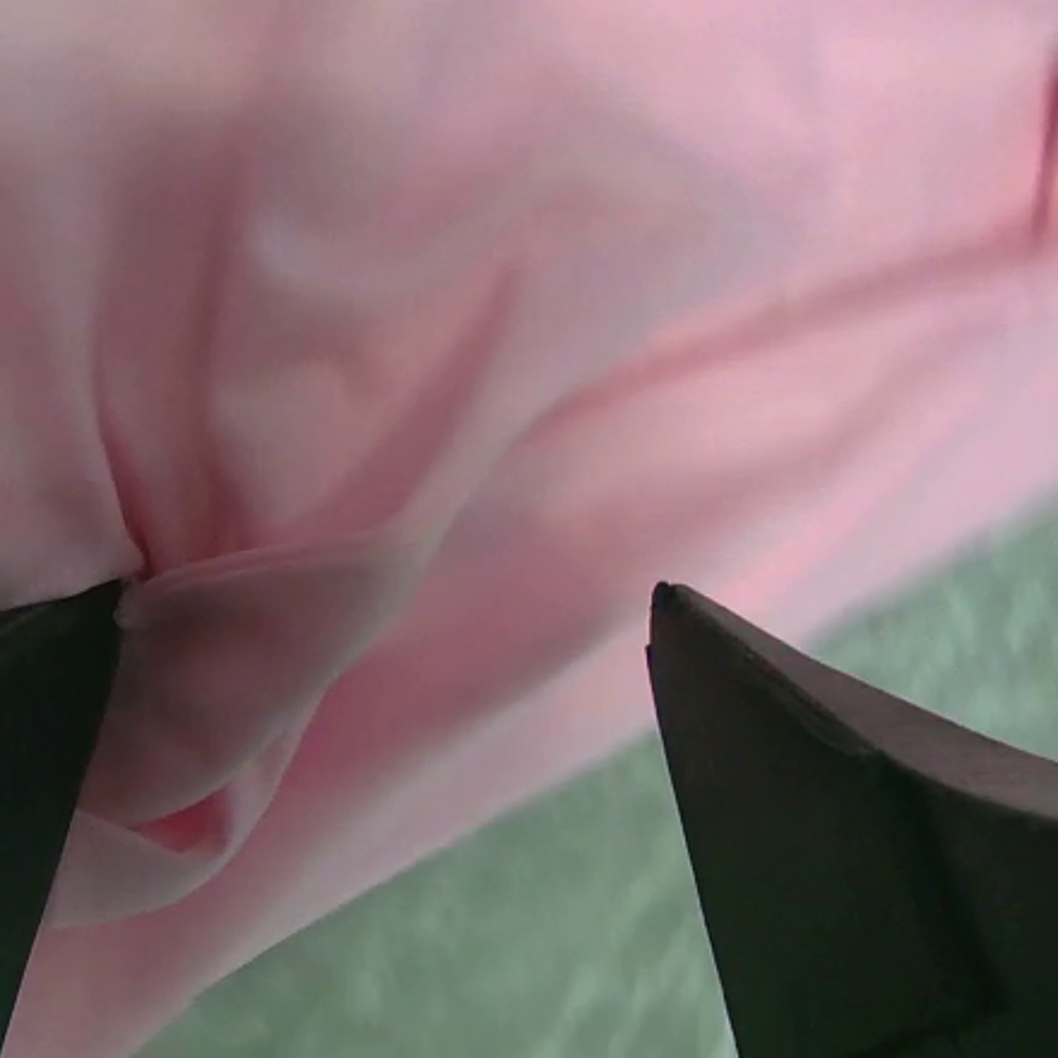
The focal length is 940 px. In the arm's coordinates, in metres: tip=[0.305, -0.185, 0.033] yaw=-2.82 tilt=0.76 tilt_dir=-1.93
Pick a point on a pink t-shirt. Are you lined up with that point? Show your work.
Pink t-shirt: at (393, 282)
Spot straight below the gripper: (320, 555)
Offset right in the picture ≈ 0.017 m
Offset up in the picture ≈ 0.046 m
Picture right, in the arm's axes = (cos(yaw), sin(yaw)) = (cos(-2.82), sin(-2.82)) = (-0.949, -0.316)
Picture up, in the arm's axes = (-sin(yaw), cos(yaw)) = (0.316, -0.949)
Move = offset right · picture right + offset up · picture up = 0.017 · (-0.949, -0.316) + 0.046 · (0.316, -0.949) = (-0.002, -0.049) m
Goal = tip + move = (0.305, -0.185) + (-0.002, -0.049) = (0.303, -0.234) m
Distance to move = √((-0.002)² + (-0.049)²) = 0.049 m
Lined up (within 0.02 m)? 0.049 ≥ 0.02, so no
